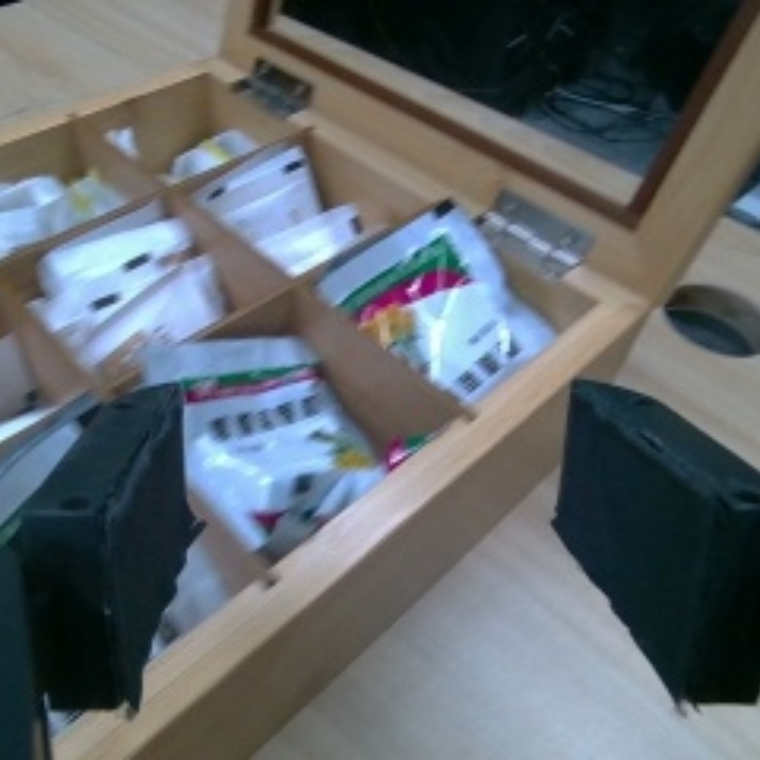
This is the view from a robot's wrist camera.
<question>With the gripper fingers opening to 3cm, is the silver hinge at pixel (524, 229) narrow enough to fit between them? True or false?</question>
<answer>True.</answer>
<question>Hey, the place where the silver hinge at pixel (524, 229) is: how would the lid at pixel (473, 147) have to move to get there, in the camera's left/right, up/down and forward/back? I need it in cm.</question>
<answer>1.5cm right / 3.2cm down / 0.9cm back.</answer>
